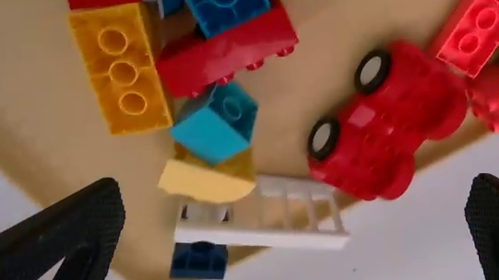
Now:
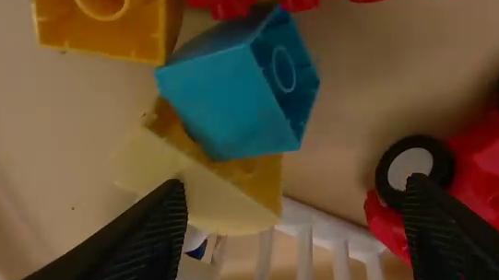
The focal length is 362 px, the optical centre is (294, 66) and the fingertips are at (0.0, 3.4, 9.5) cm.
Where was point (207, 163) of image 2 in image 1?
[209, 167]
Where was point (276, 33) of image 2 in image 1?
[222, 92]
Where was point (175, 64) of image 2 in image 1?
[178, 125]
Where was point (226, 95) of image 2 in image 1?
[208, 131]
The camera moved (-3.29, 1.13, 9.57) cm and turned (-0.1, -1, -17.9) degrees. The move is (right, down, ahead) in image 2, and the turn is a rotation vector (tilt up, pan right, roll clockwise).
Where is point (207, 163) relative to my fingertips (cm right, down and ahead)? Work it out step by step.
Same point in image 1: (209, 167)
Lens distortion: small
With the camera's turn undone = (209, 167) rotated by (0.1, 1, 17.9) degrees = (189, 136)
Shift in y = 136 - 163 = -27 px
Pixels from centre = 136 - 66 = 70 px
Depth = (focal length · move down - pixels from centre · move ahead) / shift = (362 · 1.13 - 70 · 9.57) / (-27) = (409.06 - 669.9) / (-27) = -260.84 / (-27) = 9.7 cm
Right of the camera = (x - centre x) · depth / focal length = (207 - 294) · 9.7 / 362 = -2.3 cm
Down from the camera = (y - centre y) · depth / focal length = (163 - 66) · 9.7 / 362 = 2.6 cm
From the fingertips = (right, down, depth) - fingertips = (-2.3, 2.6, 9.7) - (0.0, 3.4, 9.5) = (-2.3, -0.8, 0.2) cm
Would closing now pinch that exact spot? maybe
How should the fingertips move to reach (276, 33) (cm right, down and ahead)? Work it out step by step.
Same point in image 1: (222, 92)
Lens distortion: small
With the camera's turn undone = (222, 92) rotated by (0.1, 1, 17.9) degrees = (224, 69)
Shift in x = 224 - 276 = -52 px
Pixels from centre = 224 - 294 = -70 px
Depth = (focal length · move right - pixels from centre · move ahead) / shift = (362 · (-3.29) - (-70) · 9.57) / (-52) = (-1190.98 - (-669.9)) / (-52) = -521.08 / (-52) = 10.0 cm
Right of the camera = (x - centre x) · depth / focal length = (276 - 294) · 10.0 / 362 = -0.5 cm
Down from the camera = (y - centre y) · depth / focal length = (33 - 66) · 10.0 / 362 = -0.9 cm
From the fingertips = (right, down, depth) - fingertips = (-0.5, -0.9, 10.0) - (0.0, 3.4, 9.5) = (-0.5, -4.3, 0.5) cm
Would closing now pinch that exact spot? no
